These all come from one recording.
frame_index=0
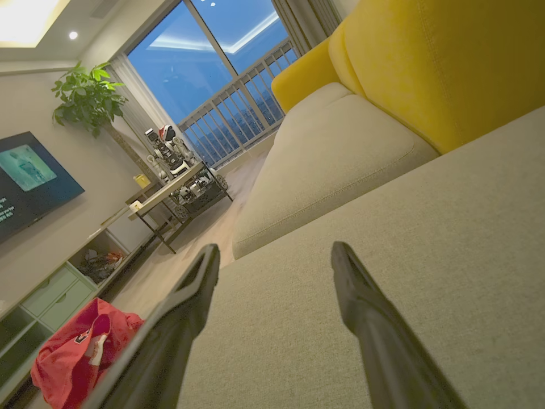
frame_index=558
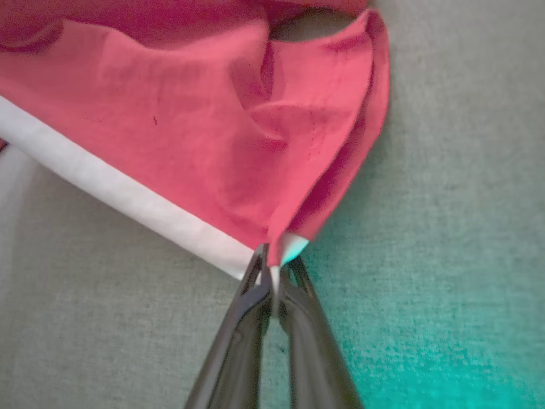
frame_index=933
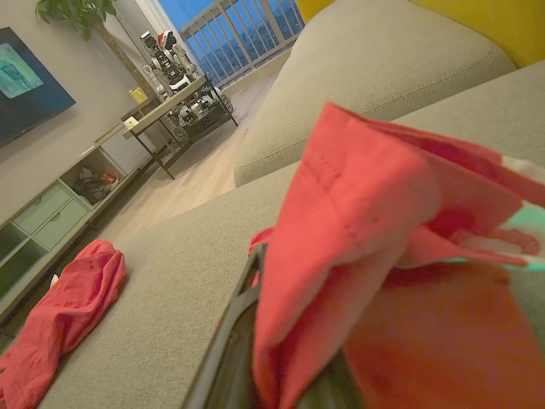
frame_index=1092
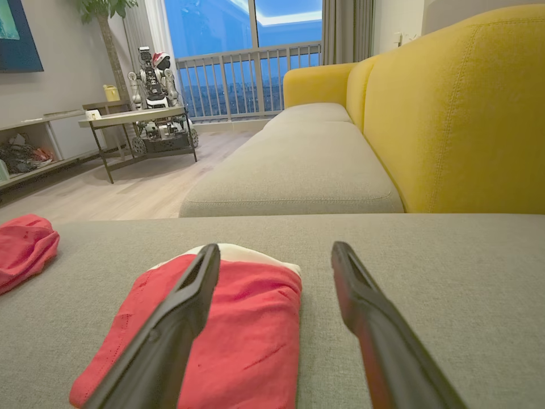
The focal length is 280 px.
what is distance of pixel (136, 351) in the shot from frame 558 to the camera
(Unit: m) 0.11 m
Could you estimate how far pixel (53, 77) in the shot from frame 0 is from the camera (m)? 3.03 m
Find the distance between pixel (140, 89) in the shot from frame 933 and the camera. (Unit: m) 2.72 m
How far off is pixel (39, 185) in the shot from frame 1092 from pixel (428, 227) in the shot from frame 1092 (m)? 2.79 m
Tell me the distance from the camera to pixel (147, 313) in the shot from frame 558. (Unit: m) 0.11 m
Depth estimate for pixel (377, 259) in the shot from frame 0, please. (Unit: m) 0.31 m
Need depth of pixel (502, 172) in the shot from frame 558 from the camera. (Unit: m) 0.09 m
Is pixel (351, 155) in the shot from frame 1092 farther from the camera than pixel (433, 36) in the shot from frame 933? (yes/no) yes
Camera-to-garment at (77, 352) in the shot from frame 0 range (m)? 0.40 m
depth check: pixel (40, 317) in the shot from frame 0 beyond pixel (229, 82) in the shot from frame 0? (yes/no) no
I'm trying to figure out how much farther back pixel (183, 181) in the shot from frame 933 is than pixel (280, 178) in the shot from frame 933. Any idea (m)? 1.55 m
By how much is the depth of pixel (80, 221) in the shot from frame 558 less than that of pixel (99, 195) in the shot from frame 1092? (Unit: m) 1.65 m
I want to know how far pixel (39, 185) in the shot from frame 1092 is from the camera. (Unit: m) 2.22 m
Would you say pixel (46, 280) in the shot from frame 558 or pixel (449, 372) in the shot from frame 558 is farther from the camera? pixel (46, 280) in the shot from frame 558
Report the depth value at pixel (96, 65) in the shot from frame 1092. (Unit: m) 2.86 m
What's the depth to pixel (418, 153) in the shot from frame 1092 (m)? 0.55 m
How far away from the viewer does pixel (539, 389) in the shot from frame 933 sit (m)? 0.11 m
